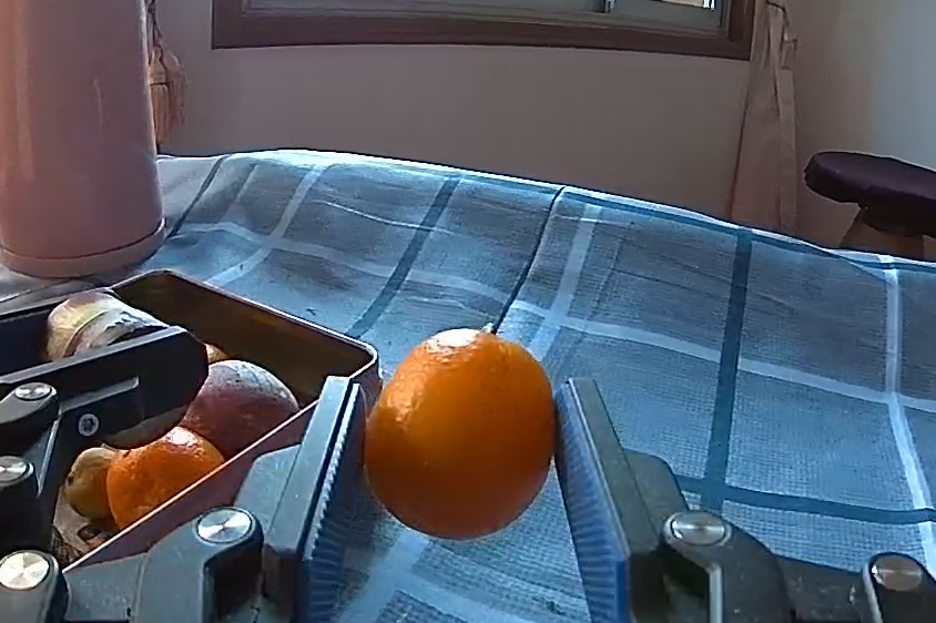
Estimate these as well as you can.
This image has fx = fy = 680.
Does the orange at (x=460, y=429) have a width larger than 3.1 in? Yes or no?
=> no
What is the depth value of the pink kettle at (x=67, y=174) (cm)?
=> Its depth is about 41.5 cm.
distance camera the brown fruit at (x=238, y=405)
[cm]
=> Approximately 23.4 cm.
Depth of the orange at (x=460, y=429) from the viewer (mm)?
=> 110 mm.
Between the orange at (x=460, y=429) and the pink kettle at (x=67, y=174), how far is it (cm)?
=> Roughly 41.1 cm.
